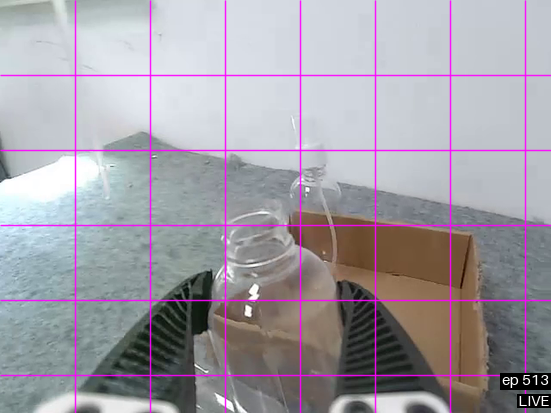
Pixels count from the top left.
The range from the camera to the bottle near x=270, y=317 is 11.1 cm.
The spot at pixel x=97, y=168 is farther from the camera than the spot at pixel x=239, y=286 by 47.6 cm.
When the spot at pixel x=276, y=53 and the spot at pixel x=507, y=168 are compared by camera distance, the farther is the spot at pixel x=276, y=53.
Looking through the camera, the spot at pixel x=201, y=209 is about 46.4 cm away.
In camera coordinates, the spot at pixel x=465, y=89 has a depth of 38.4 cm.
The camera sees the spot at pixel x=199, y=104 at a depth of 59.3 cm.
